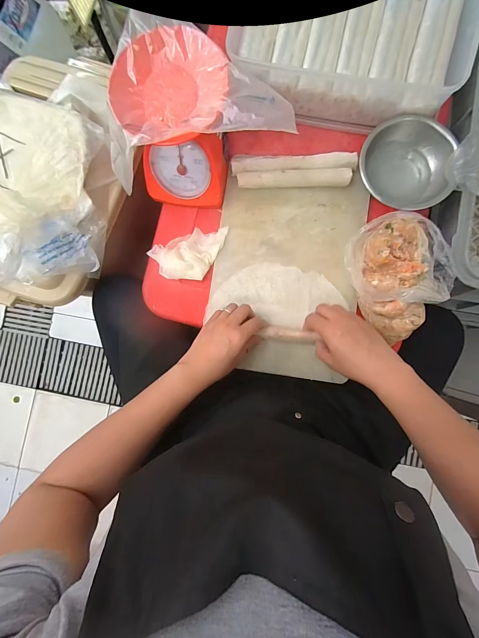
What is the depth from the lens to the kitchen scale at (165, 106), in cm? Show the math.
Edge pixels: (124, 46), (124, 187)
Real size parallel to the image plane ≈ 23.1 cm
Size in the image = 187 - 46 = 141 px
Focal length ≈ 280 px
Depth = focal length × real size / size in the image = 280 × 23.1 / 141 = 45.9 cm
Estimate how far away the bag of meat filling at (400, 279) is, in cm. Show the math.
Edge pixels: (359, 311), (441, 233)
Real size parallel to the image plane ≈ 18.0 cm
Size in the image = √((441 - 359)² + (311 - 233)²) = 113 px
Depth = focal length × real size / size in the image = 280 × 18.0 / 113 = 44.6 cm
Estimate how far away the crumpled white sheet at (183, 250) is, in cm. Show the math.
Edge pixels: (147, 252), (220, 250)
Real size parallel to the image plane ≈ 13.3 cm
Size in the image = √((220 - 147)² + (252 - 250)²) = 73 px
Depth = focal length × real size / size in the image = 280 × 13.3 / 73 = 51.0 cm
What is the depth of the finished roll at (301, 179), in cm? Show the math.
Edge pixels: (236, 180), (352, 177)
Real size parallel to the image plane ≈ 20.8 cm
Size in the image = √((352 - 236)² + (180 - 177)²) = 116 px
Depth = focal length × real size / size in the image = 280 × 20.8 / 116 = 50.2 cm
